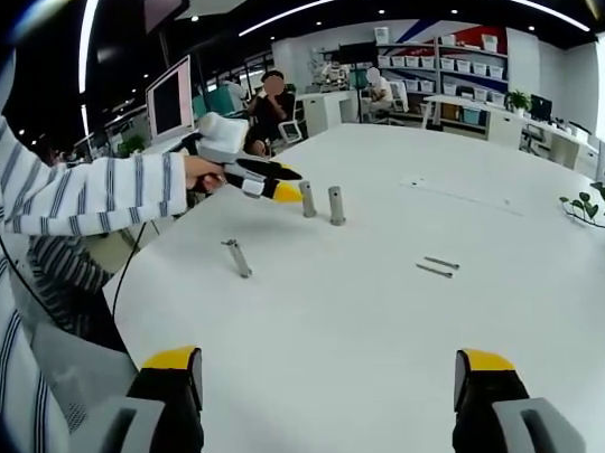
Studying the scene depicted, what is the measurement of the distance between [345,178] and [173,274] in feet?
1.40

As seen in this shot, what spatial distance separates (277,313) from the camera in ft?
0.90

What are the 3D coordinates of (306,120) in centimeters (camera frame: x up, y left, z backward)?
(166.3, -4.2, -344.7)

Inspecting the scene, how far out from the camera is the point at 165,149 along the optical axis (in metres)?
0.54

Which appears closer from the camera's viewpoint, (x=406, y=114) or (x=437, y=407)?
(x=437, y=407)

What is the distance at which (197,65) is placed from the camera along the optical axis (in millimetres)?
1425

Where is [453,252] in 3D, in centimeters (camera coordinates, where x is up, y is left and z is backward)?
(-3.4, -22.0, -29.7)

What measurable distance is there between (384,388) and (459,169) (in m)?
0.57

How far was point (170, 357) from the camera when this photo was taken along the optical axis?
0.281ft

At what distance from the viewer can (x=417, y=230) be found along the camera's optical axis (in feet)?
1.15

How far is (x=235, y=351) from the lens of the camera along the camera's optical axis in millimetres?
238

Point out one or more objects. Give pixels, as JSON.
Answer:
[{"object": "striped sleeve", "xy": [77, 198]}]

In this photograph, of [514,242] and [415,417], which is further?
[514,242]

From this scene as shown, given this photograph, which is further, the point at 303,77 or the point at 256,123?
the point at 303,77

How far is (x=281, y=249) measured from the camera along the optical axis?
1.229ft

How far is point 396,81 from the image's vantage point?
141.59 inches

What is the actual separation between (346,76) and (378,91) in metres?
0.66

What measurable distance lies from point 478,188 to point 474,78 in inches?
184.50
